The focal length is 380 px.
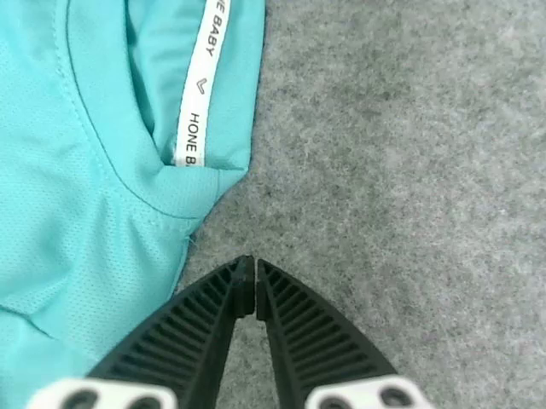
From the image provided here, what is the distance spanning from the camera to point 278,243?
140mm

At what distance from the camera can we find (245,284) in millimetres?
113

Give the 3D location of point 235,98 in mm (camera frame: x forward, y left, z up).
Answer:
(145, 17, 40)

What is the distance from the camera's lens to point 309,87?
14.6 cm

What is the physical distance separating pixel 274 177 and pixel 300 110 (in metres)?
0.028

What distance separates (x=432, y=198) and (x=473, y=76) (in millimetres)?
50

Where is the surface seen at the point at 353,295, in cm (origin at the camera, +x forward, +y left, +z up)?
(13.9, -2.6, -3.3)

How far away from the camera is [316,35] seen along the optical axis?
0.486 feet

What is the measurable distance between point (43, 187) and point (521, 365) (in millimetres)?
177

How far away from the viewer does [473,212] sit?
0.142m

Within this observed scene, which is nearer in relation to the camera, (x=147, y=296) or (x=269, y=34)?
(x=147, y=296)

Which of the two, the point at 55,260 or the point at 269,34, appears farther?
the point at 269,34

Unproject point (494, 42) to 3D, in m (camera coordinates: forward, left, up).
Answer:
(0.148, -0.082, 0.063)

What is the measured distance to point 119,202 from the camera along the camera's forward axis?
12.6cm

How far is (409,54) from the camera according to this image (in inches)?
5.82

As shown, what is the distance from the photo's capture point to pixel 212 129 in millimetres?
144

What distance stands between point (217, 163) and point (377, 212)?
0.202 feet

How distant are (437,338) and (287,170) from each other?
0.081 metres

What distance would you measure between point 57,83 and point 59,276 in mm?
66

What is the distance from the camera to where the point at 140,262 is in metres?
0.123

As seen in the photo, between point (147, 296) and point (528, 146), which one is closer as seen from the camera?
point (147, 296)
